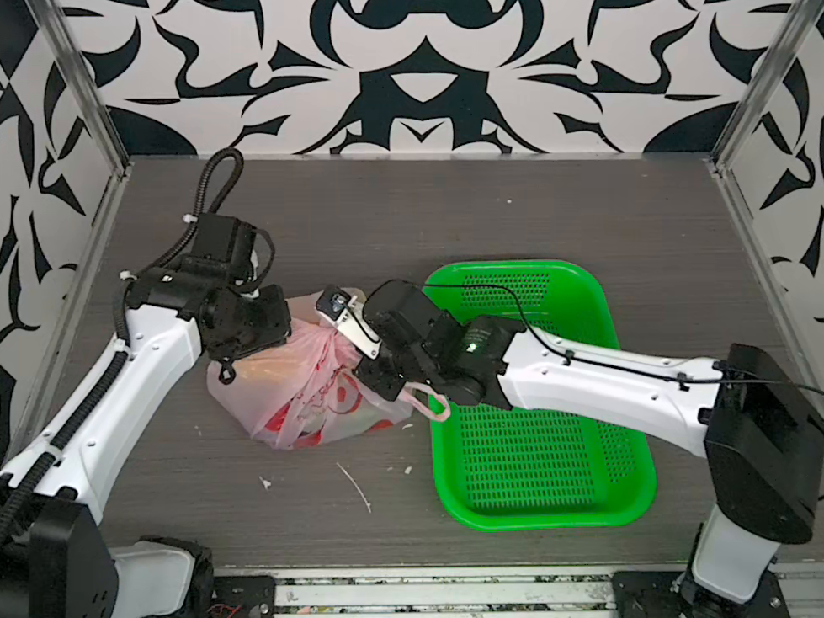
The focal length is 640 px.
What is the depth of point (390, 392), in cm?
74.8
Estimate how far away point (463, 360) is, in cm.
60.2
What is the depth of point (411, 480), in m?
0.859
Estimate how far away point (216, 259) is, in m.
0.650
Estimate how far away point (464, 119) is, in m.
1.228
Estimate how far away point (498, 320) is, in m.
0.622
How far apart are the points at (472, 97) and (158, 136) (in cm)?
60.9
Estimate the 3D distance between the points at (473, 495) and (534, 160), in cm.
67.3
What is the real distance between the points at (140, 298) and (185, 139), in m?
0.758
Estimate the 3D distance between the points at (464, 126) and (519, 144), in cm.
12.4
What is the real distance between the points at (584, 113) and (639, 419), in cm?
82.0
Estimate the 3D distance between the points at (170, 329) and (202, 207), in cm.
17.0
